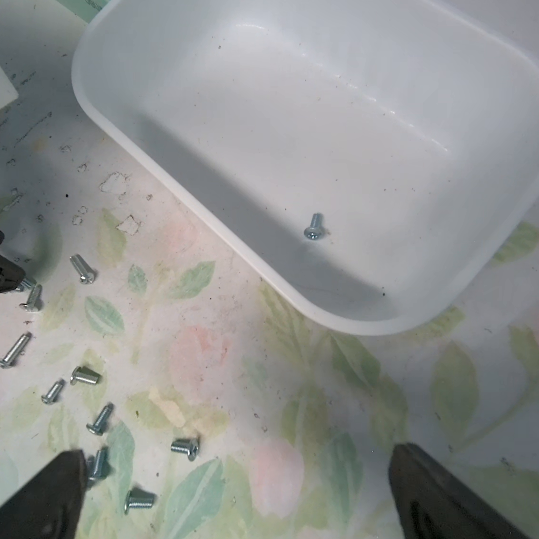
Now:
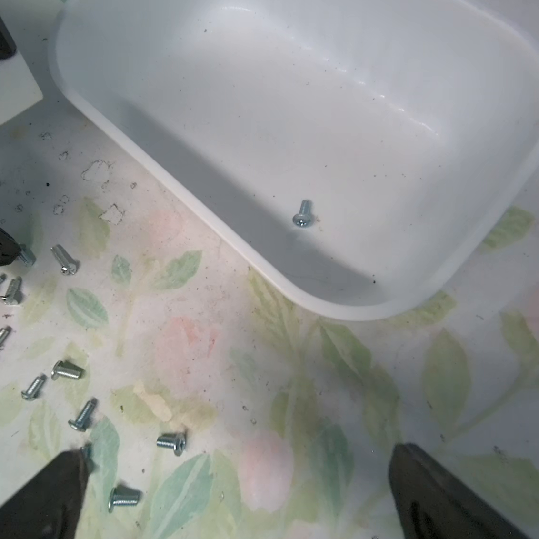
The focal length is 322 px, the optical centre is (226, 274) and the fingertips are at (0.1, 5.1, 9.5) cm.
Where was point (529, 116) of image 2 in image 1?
[536, 136]
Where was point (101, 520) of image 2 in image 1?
[117, 522]
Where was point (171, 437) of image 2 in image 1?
[185, 442]
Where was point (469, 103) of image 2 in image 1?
[478, 120]
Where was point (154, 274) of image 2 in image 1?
[169, 284]
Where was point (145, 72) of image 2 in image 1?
[160, 87]
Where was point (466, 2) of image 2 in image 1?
[474, 26]
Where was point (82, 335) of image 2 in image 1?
[99, 342]
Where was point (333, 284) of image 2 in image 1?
[343, 296]
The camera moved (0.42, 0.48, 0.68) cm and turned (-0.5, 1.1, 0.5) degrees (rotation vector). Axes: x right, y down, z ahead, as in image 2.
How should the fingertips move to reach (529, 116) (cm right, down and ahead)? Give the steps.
In image 1: (536, 136)
Lens distortion: small, but non-square pixels can throw off triangulation
Depth by eye: about 15.3 cm
Right of the camera: about 14.4 cm
Down from the camera: about -7.1 cm
From the fingertips = (right, down, depth) - fingertips = (14.4, -7.1, 15.3) - (0.1, 5.1, 9.5) = (14.3, -12.2, 5.8) cm
If I closed now, would that point be between the fingertips? no
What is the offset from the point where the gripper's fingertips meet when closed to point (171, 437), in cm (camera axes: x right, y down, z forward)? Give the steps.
In image 1: (185, 442)
Lens distortion: small
Without the rotation = (185, 442) rotated by (0.5, -1.1, -0.5) degrees = (180, 439)
Shift in x = 180 - 171 = 9 px, too small to triangulate
Depth by eye: about 19.1 cm
Right of the camera: about -3.3 cm
Down from the camera: about 9.0 cm
From the fingertips = (right, down, depth) - fingertips = (-3.3, 9.0, 19.1) - (0.1, 5.1, 9.5) = (-3.4, 3.9, 9.6) cm
If I closed now, would that point be between the fingertips? no
